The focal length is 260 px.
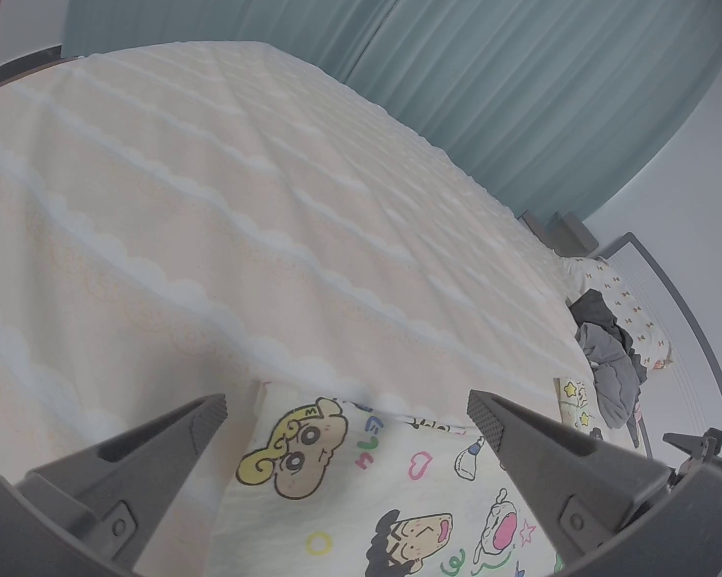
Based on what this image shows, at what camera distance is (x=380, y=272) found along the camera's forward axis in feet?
0.74

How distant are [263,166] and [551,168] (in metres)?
1.60

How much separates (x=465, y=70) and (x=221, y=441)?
1353 millimetres

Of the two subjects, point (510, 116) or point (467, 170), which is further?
point (467, 170)

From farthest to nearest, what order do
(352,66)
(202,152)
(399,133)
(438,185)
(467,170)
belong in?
(467,170) → (352,66) → (399,133) → (438,185) → (202,152)

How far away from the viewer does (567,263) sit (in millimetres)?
1085

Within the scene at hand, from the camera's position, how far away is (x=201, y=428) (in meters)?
0.07

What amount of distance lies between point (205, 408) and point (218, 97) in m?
0.36

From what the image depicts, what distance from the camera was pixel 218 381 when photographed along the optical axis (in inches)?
4.27

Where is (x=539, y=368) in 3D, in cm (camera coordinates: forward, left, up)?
(32.3, -25.8, -11.7)

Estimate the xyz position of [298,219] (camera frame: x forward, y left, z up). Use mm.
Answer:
(203, 52, 57)

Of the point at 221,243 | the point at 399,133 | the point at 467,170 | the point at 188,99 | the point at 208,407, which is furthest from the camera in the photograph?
the point at 467,170

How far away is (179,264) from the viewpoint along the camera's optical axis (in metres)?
0.13

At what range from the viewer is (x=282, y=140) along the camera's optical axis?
265 mm

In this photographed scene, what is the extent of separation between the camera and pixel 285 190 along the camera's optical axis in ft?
0.70

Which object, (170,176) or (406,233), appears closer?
(170,176)

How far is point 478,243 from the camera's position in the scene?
45.3 centimetres

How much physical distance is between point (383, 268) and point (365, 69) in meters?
1.10

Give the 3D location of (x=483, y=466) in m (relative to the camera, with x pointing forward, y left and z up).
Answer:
(0.165, -0.095, -0.137)

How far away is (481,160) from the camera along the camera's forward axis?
1.17m

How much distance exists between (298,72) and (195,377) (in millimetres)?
753

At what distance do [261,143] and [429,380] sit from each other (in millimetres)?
276

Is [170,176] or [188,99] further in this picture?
[188,99]
